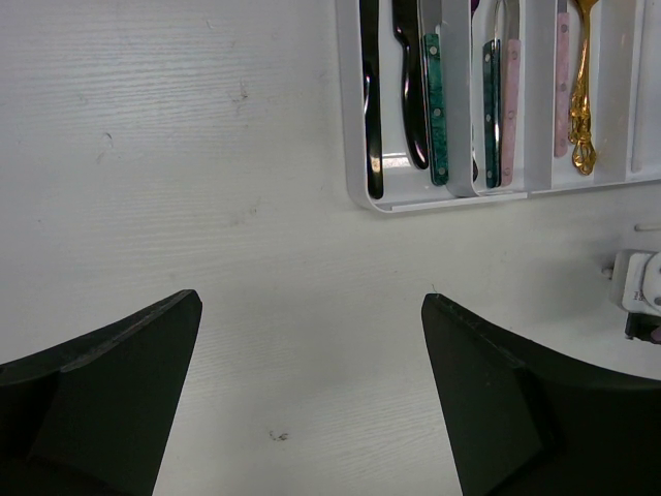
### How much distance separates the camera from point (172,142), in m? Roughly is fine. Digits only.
0.28

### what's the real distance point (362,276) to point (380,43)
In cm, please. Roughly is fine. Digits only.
18

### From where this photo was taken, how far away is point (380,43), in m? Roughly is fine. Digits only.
0.30

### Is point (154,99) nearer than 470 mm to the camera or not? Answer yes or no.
Yes.

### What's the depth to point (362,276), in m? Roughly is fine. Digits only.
0.33

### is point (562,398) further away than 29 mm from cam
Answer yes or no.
Yes.

